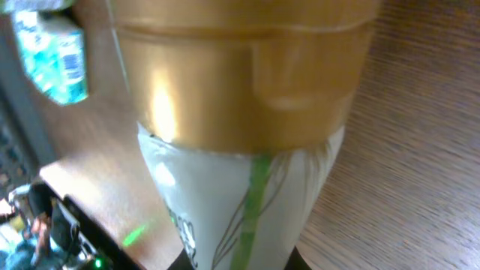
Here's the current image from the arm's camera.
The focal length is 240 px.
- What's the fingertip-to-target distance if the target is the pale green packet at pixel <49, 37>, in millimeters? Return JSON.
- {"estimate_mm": 198}
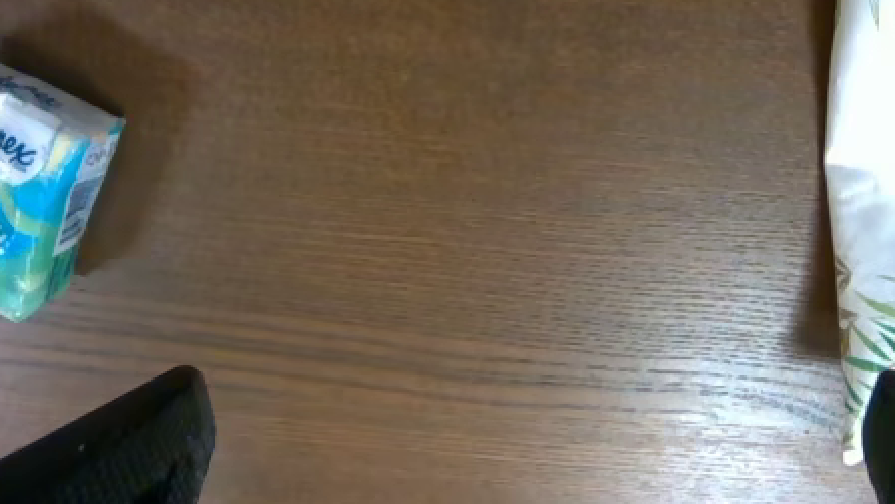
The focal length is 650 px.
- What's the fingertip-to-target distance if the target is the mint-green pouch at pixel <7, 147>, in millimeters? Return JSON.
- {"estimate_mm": 195}
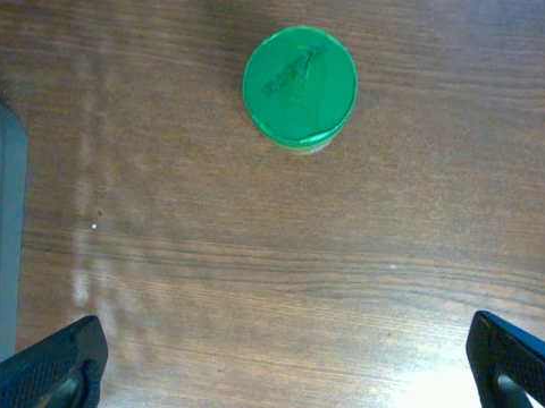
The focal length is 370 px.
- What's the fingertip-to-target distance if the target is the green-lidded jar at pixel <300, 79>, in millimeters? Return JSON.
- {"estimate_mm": 155}
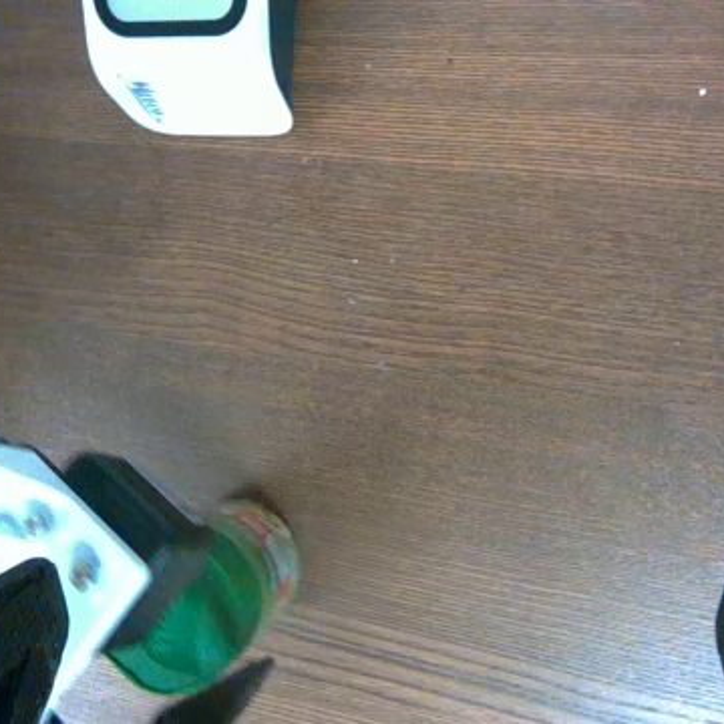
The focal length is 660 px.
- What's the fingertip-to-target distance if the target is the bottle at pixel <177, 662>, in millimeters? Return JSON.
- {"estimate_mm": 198}
